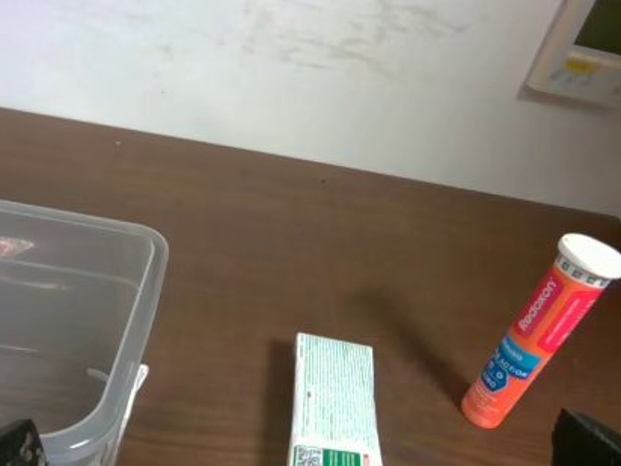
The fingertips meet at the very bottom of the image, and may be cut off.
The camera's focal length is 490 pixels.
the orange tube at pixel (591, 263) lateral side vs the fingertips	Right.
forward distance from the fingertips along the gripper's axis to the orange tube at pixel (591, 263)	0.152 meters.
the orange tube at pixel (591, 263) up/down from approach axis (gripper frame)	Down by 0.029 meters.
